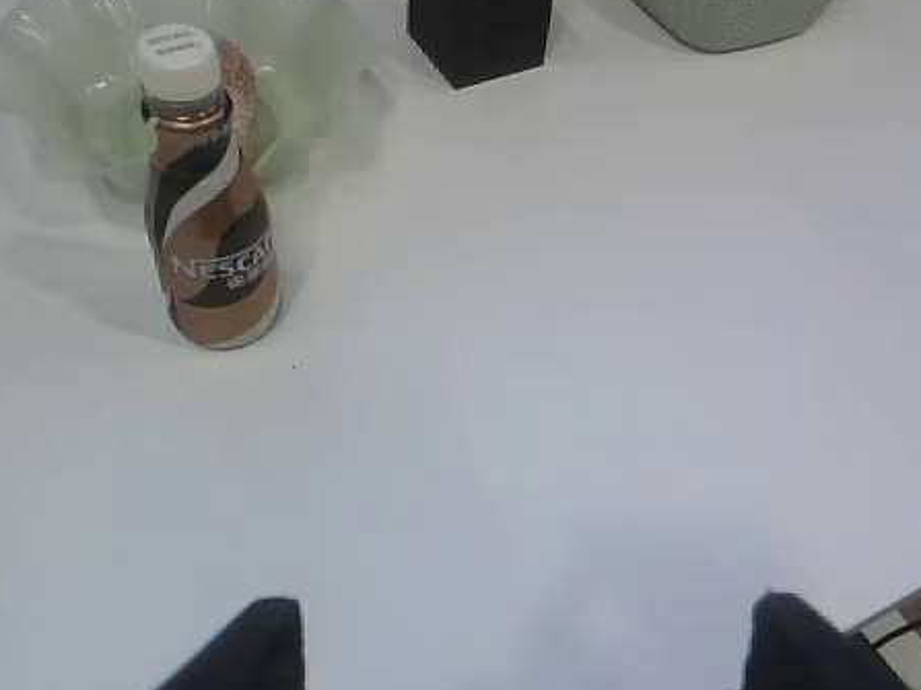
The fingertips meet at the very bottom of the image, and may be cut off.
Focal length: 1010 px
What is the distance that the fingertips are from the coffee bottle at (207, 213)? I need it in cm. Just the number.
Answer: 38.3
Vertically, in the gripper's view, how far is the bottle cap from the jaws' center line? I need it in cm. Just the number. Positive means down.
Answer: -5.6
Along the gripper's pointing direction, how far is the fingertip plane from the bottle cap? I need it in cm. Just the number.
Answer: 33.3
